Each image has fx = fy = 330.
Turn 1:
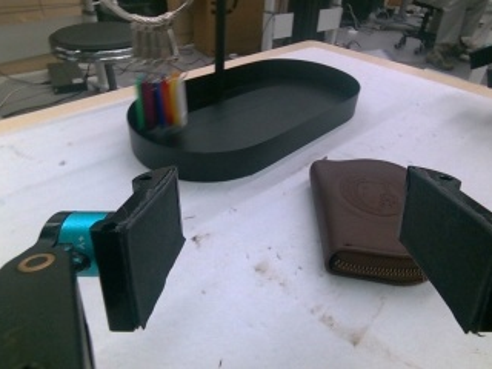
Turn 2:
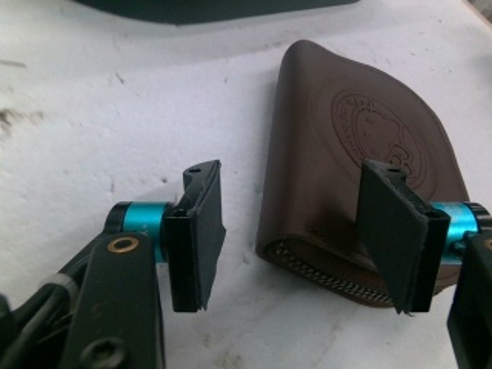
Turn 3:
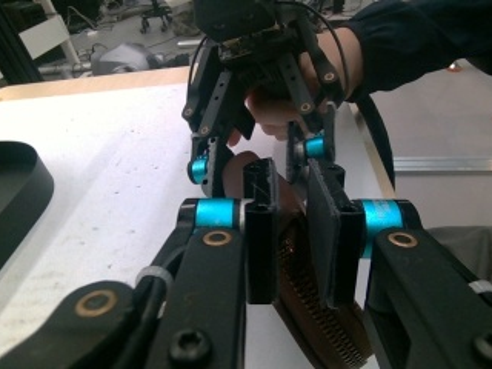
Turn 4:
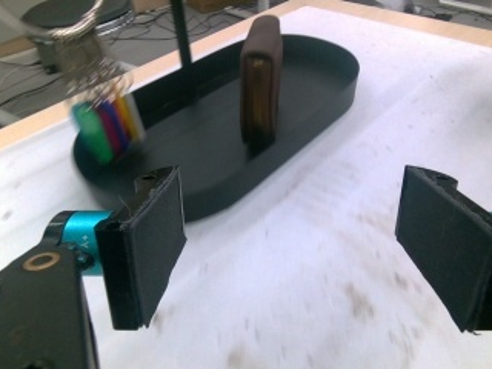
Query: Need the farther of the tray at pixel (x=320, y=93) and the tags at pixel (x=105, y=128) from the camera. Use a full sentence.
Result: Between the tray at pixel (x=320, y=93) and the tags at pixel (x=105, y=128), the object deeper in the scene is the tray.
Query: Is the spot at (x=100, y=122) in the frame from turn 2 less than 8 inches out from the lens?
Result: yep
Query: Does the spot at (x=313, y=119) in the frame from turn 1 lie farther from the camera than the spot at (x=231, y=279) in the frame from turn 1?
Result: yep
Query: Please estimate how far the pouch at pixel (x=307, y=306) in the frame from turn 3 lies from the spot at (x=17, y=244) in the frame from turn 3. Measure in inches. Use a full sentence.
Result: The pouch at pixel (x=307, y=306) in the frame from turn 3 and the spot at (x=17, y=244) in the frame from turn 3 sit about 9.8 inches from each other.
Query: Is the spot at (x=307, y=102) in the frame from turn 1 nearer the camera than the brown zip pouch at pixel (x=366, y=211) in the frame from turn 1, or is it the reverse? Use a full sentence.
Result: Comparing how far the spot at (x=307, y=102) in the frame from turn 1 and the brown zip pouch at pixel (x=366, y=211) in the frame from turn 1 are from the camera, the nearer is the brown zip pouch at pixel (x=366, y=211) in the frame from turn 1.
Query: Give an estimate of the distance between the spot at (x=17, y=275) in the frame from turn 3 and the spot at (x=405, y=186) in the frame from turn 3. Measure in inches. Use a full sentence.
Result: A straight line from the spot at (x=17, y=275) in the frame from turn 3 to the spot at (x=405, y=186) in the frame from turn 3 would be 44.2 inches long.
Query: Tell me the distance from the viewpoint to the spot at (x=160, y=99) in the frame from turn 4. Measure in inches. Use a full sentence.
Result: The distance from the camera to the spot at (x=160, y=99) in the frame from turn 4 comes out to 13.4 inches.
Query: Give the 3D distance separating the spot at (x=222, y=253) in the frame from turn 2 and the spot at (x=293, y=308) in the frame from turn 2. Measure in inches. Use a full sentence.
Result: As the crow flies, the spot at (x=222, y=253) in the frame from turn 2 to the spot at (x=293, y=308) in the frame from turn 2 is 1.2 inches.
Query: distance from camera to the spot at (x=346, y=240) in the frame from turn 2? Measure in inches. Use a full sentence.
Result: The spot at (x=346, y=240) in the frame from turn 2 appears at a camera distance of 3.9 inches.
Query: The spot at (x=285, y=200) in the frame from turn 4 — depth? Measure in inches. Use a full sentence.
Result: The estimated depth of the spot at (x=285, y=200) in the frame from turn 4 from the camera is 9.9 inches.
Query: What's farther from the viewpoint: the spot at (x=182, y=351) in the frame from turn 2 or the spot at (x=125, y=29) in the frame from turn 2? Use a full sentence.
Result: Comparing the spot at (x=125, y=29) in the frame from turn 2 and the spot at (x=182, y=351) in the frame from turn 2, the more distant object is the spot at (x=125, y=29) in the frame from turn 2.
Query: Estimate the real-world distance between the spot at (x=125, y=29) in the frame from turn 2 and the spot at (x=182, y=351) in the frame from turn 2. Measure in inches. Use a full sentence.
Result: The segment joining the spot at (x=125, y=29) in the frame from turn 2 and the spot at (x=182, y=351) in the frame from turn 2 has a length of 5.1 inches.
